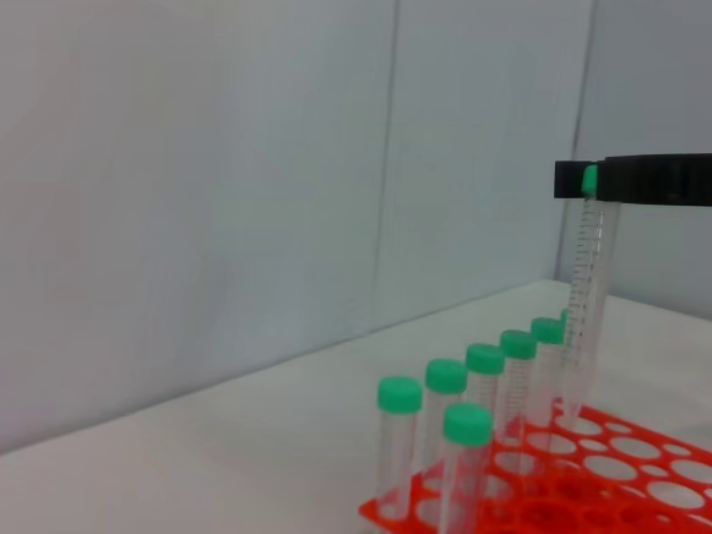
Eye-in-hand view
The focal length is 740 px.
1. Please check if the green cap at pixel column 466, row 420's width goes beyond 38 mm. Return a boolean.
false
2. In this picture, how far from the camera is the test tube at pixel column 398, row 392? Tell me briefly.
336 mm.
